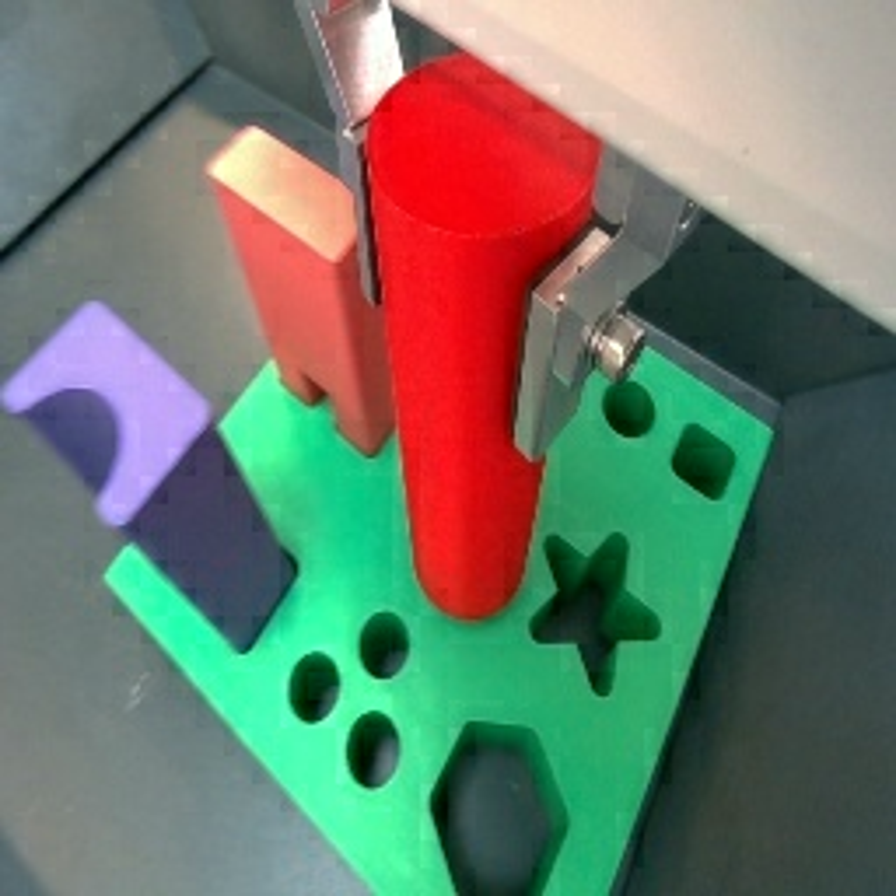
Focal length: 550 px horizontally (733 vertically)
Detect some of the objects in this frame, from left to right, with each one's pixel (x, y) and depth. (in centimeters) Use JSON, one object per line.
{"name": "purple block", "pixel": [120, 414], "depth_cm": 16.1}
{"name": "orange block", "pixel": [292, 225], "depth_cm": 18.7}
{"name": "green shape board", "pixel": [358, 694], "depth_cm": 22.6}

